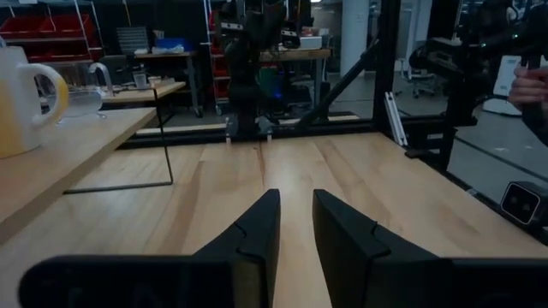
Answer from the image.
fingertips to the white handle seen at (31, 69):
0.320 meters
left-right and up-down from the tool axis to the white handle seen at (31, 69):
0.255 meters left, then 0.044 meters up
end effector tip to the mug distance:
0.321 meters
